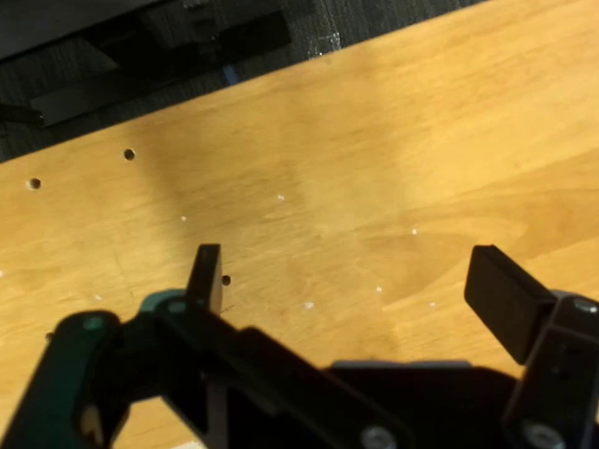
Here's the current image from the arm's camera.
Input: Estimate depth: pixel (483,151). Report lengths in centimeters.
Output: approx. 40.0 cm
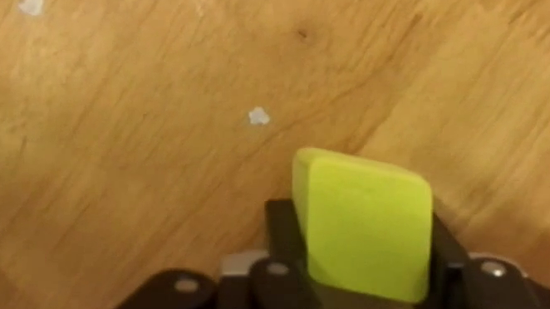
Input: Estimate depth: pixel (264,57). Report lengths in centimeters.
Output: approx. 18.2 cm
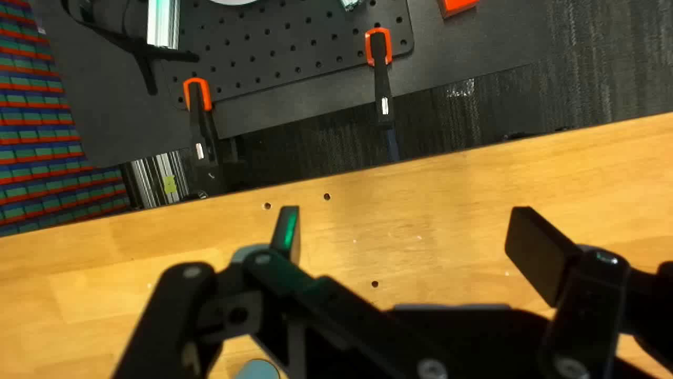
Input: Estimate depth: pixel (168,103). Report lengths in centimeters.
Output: approx. 50.8 cm
